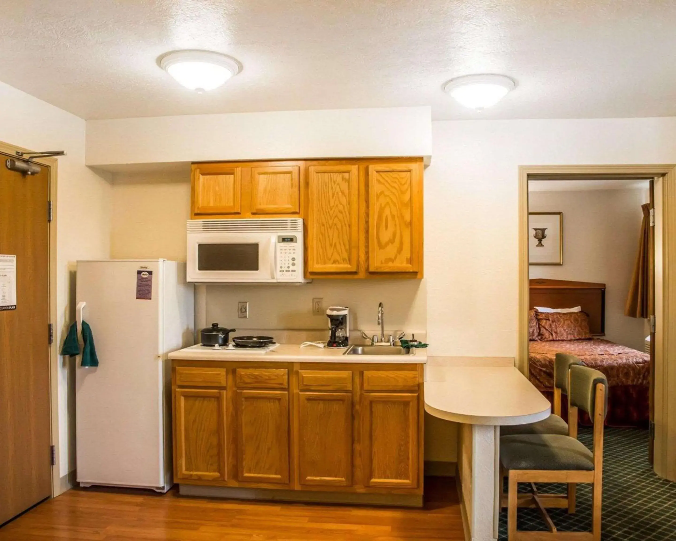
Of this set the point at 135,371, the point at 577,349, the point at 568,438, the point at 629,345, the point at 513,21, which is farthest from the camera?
the point at 629,345

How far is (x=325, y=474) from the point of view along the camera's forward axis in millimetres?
3059

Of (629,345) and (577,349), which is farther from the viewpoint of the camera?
(629,345)

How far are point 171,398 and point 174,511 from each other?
26.1 inches

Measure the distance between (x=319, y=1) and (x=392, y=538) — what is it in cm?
254

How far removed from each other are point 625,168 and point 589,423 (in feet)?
7.73

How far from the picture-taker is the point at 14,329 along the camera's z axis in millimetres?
2881

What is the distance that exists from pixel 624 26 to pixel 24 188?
3138 millimetres

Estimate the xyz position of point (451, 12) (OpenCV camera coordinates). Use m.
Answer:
(0.45, -1.03, 2.05)

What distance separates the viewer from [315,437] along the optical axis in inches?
121

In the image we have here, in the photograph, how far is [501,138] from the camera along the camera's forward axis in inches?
138

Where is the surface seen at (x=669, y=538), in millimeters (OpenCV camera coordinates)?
(1694, 1371, 2641)

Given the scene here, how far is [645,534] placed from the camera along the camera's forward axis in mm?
2678

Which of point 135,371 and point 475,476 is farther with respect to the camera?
point 135,371

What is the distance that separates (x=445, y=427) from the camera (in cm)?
353

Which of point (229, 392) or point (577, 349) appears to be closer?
point (229, 392)

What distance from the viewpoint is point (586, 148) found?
345 centimetres

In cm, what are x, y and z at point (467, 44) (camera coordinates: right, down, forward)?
(59, -102, 233)

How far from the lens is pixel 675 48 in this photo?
2357 mm

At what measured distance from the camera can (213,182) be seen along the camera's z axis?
340cm

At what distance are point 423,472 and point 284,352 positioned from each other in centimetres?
112

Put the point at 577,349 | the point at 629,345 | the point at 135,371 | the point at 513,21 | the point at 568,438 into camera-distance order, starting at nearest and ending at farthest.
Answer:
the point at 513,21
the point at 568,438
the point at 135,371
the point at 577,349
the point at 629,345

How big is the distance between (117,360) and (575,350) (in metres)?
4.19
